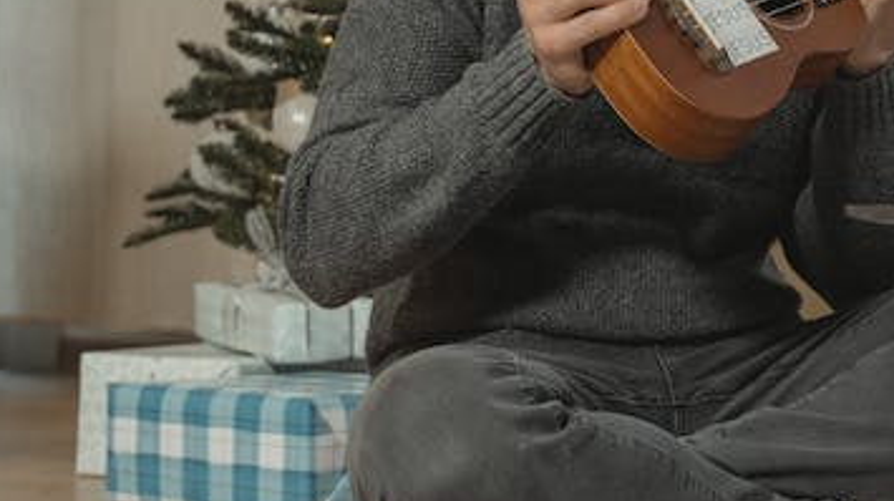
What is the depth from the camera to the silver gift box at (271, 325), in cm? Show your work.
Opposite edges: (194, 314), (366, 341)
Actual span across the view ~ 17.7 cm
Span in pixels = sqrt((366 - 194)**2 + (341 - 314)**2) = 174 px
Focal length ~ 2500 px
Depth = focal length * actual span / span in pixels = 2500 * 17.7 / 174 = 254.3 cm
